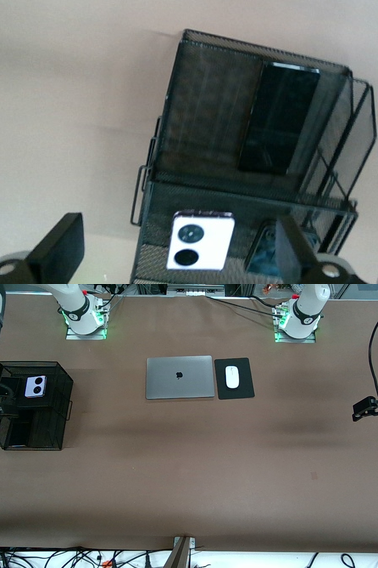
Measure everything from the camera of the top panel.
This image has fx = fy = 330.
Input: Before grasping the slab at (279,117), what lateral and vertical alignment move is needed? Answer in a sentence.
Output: Along its own axes, the gripper should go toward the slab at (279,117) by 120 mm right and 4 mm up.
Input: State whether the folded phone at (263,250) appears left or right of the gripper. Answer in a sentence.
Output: To reach the folded phone at (263,250), the hand has to go right.
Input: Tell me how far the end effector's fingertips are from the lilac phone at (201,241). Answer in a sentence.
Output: Measured at the fingertips, my distance to the lilac phone at (201,241) is 254 mm.
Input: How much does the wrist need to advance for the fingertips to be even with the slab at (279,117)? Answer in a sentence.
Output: In the pointing direction, the distance still to close between the jaws and the slab at (279,117) is 304 mm.
